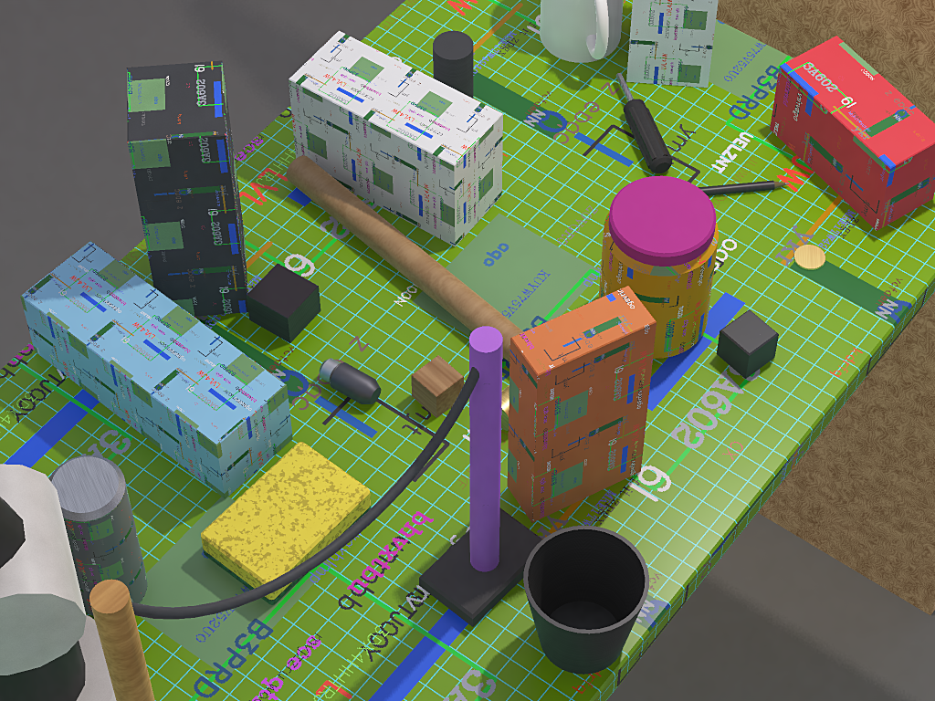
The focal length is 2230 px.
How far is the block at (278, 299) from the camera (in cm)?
172.3
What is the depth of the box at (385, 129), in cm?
178.6
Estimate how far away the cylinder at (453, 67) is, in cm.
180.0
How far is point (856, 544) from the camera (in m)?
2.57
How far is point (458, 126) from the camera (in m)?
1.73
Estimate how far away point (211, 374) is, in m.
1.62
